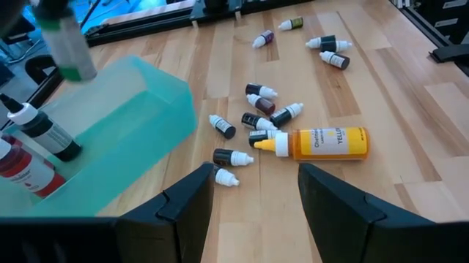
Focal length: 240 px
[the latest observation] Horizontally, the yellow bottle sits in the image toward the right.
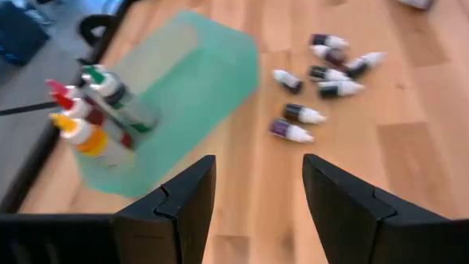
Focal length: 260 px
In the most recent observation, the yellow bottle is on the left.
